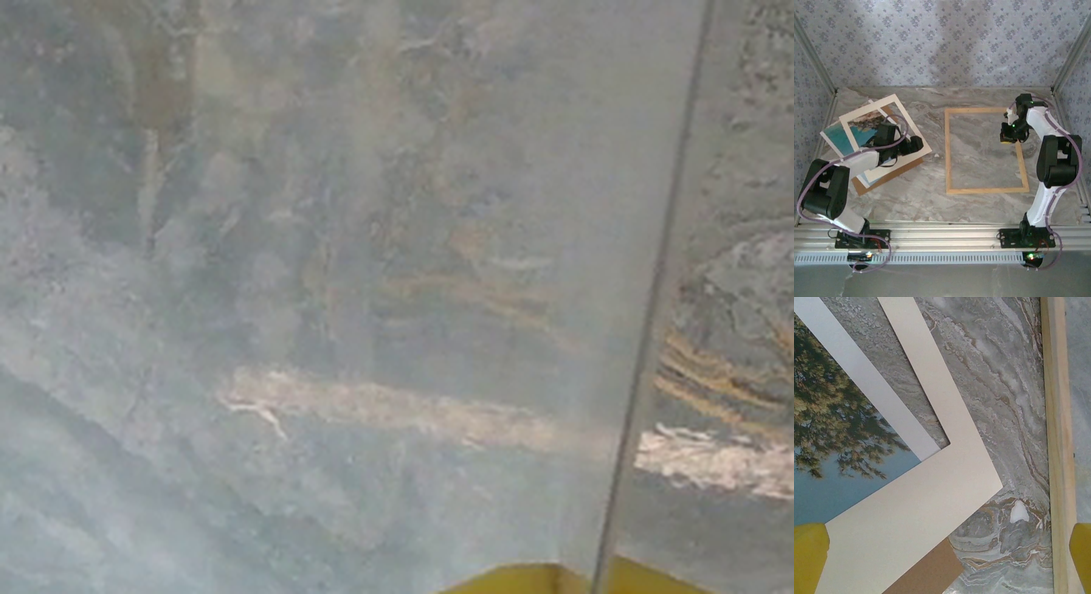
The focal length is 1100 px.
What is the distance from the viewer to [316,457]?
19.1 cm

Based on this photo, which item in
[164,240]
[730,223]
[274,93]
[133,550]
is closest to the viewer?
[730,223]

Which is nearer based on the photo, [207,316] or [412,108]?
[412,108]

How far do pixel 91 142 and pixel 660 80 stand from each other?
95 mm

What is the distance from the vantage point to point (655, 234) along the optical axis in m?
0.148

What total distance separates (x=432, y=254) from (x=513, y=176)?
19mm

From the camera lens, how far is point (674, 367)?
0.155 meters

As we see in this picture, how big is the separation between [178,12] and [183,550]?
0.331 ft

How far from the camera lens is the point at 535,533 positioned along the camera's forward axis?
0.178 metres

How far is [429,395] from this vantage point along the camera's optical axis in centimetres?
17.6

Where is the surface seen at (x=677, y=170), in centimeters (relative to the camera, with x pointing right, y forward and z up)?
(3.7, 14.3, 1.7)

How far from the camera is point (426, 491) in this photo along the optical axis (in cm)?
18.4

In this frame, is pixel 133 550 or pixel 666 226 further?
pixel 133 550

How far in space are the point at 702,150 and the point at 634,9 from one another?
0.021 meters

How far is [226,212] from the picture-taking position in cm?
17.9

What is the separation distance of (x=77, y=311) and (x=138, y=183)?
3.0 cm

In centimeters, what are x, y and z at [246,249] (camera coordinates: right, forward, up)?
(-2.3, 18.0, 0.8)

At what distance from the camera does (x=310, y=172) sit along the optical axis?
169 mm

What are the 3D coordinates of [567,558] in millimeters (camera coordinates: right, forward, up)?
(27, 176, -41)

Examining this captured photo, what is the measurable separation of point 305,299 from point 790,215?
78 mm

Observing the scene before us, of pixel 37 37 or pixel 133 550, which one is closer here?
pixel 37 37

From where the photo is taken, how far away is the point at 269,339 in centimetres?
18.5

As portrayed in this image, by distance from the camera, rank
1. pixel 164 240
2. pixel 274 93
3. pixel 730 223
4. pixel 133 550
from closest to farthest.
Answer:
pixel 730 223, pixel 274 93, pixel 164 240, pixel 133 550
